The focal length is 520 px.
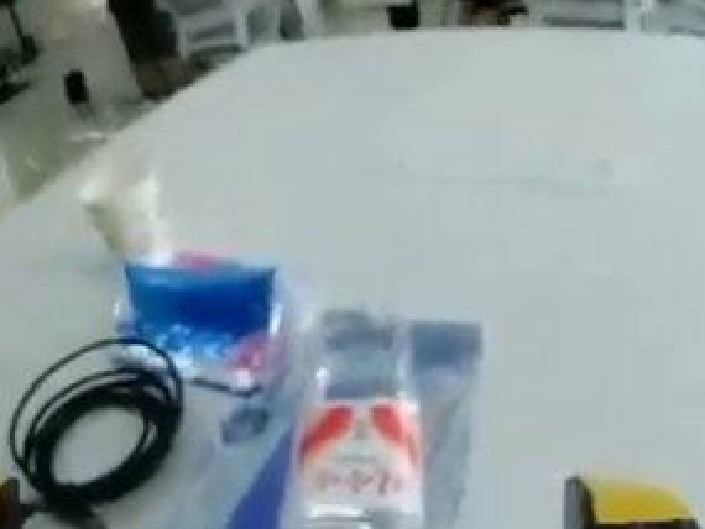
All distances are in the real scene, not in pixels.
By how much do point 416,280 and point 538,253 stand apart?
90 mm

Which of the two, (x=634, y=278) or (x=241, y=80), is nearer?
(x=634, y=278)

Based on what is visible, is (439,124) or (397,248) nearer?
(397,248)

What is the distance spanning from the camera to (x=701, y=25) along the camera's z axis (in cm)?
196.1

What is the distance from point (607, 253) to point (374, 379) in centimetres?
22.1

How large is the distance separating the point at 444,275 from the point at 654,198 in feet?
0.661

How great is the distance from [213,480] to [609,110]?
1.798 feet

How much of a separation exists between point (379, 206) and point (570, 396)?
0.239 meters

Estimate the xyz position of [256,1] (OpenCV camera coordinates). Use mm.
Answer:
(-537, -1565, 2794)

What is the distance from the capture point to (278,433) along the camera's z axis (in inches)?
10.41

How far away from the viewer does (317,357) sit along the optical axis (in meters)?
0.293

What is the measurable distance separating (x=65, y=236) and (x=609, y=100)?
0.648 m

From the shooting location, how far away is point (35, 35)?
4.154 metres

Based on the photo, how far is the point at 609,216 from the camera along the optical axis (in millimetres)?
378

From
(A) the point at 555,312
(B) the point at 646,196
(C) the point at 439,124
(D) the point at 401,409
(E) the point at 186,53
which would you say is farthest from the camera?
(E) the point at 186,53

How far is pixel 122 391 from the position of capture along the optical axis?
11.78 inches

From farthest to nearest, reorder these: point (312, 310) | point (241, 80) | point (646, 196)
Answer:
point (241, 80) → point (646, 196) → point (312, 310)

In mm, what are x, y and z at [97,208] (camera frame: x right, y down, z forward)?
(-200, -44, 378)

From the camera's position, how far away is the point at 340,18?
169.42 inches

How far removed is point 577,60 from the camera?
2.272 feet

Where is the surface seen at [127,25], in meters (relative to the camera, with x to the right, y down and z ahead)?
(-1.459, -1.603, 2.999)

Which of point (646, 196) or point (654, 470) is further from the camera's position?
point (646, 196)

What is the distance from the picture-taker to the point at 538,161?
18.15 inches
